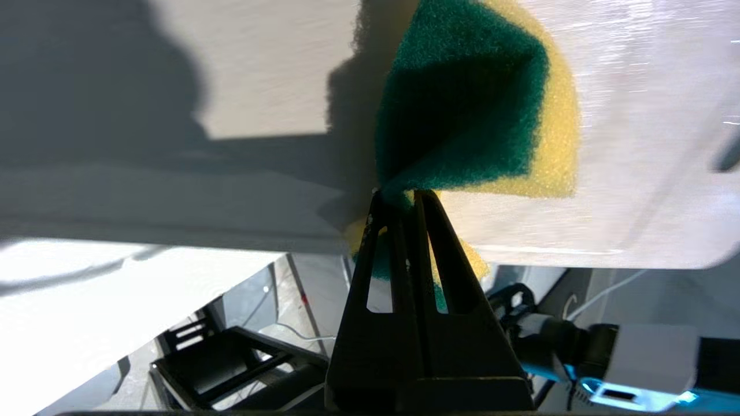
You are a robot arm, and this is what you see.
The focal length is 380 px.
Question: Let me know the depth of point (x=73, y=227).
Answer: 19.0 centimetres

